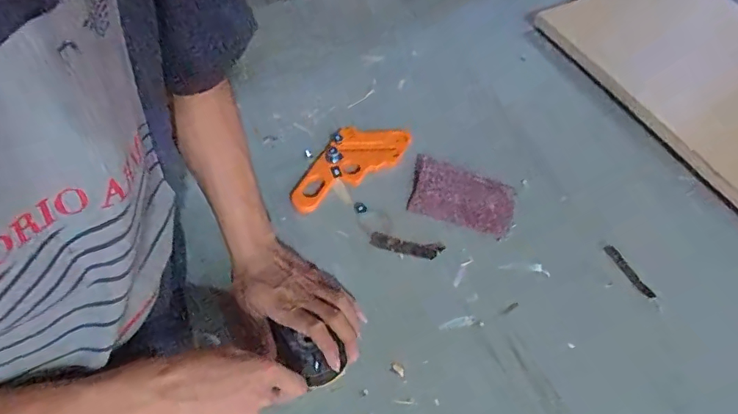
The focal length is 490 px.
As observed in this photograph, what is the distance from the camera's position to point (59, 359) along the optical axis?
12.80 inches

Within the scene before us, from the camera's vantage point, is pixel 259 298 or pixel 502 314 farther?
pixel 502 314

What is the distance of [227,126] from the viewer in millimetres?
482

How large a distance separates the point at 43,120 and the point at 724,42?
1.034m

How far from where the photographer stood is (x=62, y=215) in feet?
0.902

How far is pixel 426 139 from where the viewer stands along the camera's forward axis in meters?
0.867

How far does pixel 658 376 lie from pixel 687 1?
0.774 metres

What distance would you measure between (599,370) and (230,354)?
0.365 metres

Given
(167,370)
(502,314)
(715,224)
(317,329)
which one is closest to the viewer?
(167,370)

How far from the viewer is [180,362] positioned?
0.369 metres

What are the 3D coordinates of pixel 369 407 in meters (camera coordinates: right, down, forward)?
(-0.001, 0.193, 0.460)

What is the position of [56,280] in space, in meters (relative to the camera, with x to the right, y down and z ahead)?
(-0.198, 0.047, 0.293)

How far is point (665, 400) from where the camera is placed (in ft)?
1.572

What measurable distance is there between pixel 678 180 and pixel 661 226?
7.9cm

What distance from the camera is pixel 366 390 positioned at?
0.469m

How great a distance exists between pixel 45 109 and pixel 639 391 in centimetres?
54.2

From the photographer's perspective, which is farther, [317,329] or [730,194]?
[730,194]

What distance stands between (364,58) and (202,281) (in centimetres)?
49.4

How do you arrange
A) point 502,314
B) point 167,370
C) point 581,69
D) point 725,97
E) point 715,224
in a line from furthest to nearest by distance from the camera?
point 725,97 → point 581,69 → point 715,224 → point 502,314 → point 167,370

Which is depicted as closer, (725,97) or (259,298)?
(259,298)

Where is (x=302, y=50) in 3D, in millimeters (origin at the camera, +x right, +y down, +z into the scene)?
(-115, -261, 825)

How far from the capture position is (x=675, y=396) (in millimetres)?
480

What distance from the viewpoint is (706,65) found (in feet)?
3.037
